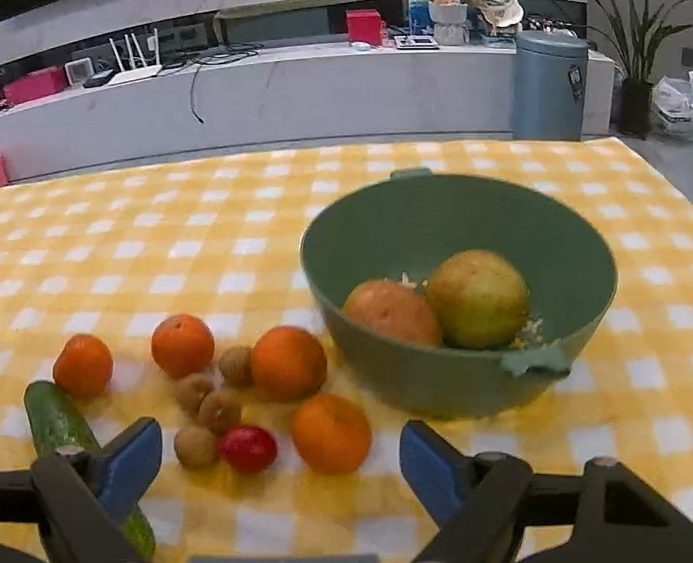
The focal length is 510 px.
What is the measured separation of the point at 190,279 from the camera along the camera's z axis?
0.43m

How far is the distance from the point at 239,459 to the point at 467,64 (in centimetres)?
169.6

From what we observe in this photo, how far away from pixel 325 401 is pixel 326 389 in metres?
0.05

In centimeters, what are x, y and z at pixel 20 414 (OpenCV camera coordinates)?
(-23.1, 9.4, 30.8)

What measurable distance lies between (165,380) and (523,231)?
280 mm

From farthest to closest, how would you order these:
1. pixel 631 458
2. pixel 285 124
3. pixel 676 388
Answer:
pixel 285 124 → pixel 676 388 → pixel 631 458

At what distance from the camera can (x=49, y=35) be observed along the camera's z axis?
174.2cm

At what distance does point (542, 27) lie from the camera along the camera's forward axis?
1739 millimetres

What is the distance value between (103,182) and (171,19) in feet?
4.88

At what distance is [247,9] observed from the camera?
1790 millimetres

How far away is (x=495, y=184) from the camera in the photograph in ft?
1.23

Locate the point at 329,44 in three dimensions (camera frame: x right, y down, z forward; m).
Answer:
(-0.045, -0.894, 1.806)

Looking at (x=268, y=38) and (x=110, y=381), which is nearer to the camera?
(x=110, y=381)

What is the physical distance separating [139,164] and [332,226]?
171.4cm

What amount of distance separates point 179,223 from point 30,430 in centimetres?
28.0

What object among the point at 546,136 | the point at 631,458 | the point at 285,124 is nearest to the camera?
the point at 631,458

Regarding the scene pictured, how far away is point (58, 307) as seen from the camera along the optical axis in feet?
1.35

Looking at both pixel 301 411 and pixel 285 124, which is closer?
pixel 301 411

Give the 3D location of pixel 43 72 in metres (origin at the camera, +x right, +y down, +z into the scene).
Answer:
(-1.231, -0.902, 1.762)

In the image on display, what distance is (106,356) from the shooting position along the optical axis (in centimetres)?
32.0

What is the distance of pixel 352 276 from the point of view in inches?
14.74

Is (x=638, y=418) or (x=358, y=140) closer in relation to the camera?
(x=638, y=418)

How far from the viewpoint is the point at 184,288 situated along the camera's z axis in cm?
42.5
